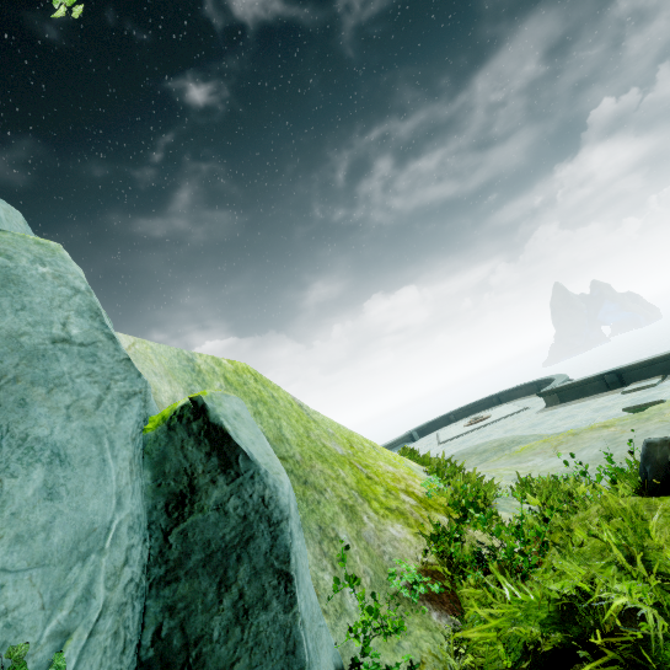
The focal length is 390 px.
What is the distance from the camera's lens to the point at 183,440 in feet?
11.0

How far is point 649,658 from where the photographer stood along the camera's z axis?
210 cm

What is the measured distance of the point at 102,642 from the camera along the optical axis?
93.4 inches

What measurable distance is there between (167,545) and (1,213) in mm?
3610

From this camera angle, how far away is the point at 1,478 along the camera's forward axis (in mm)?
2327

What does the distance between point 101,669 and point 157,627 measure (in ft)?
1.40

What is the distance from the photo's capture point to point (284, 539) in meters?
3.20

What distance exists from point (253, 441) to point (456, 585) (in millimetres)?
2688

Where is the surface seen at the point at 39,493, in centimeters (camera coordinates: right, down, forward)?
(-179, 97, 241)

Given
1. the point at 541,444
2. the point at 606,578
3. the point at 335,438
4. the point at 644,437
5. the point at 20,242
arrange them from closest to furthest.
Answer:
1. the point at 606,578
2. the point at 20,242
3. the point at 335,438
4. the point at 644,437
5. the point at 541,444

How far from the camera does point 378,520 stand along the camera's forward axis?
5.03 metres

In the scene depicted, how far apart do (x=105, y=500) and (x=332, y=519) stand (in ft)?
9.37

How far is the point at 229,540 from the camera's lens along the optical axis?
10.1ft

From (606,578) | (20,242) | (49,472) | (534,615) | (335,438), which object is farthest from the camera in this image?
(335,438)

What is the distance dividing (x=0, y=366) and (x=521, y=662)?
3971 millimetres

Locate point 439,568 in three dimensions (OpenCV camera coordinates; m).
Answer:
(1.20, 2.67, 4.47)

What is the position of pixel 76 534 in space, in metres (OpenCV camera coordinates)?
(-1.62, 1.26, 2.50)

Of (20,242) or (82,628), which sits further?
(20,242)

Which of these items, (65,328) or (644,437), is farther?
(644,437)

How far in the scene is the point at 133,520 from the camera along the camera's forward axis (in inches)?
113

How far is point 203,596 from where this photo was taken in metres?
2.88

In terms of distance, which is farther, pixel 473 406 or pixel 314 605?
pixel 473 406

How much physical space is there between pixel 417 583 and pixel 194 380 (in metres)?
3.95
